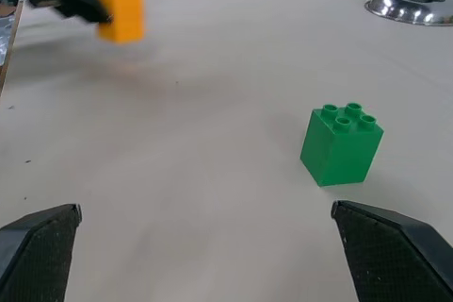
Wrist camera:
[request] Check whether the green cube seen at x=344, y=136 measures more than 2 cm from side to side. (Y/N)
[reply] Y.
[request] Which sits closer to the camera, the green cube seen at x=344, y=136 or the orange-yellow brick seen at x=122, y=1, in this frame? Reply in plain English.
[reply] The nearer one is the green cube.
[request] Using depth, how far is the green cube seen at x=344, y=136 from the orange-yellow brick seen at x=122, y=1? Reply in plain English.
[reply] 22.7 cm
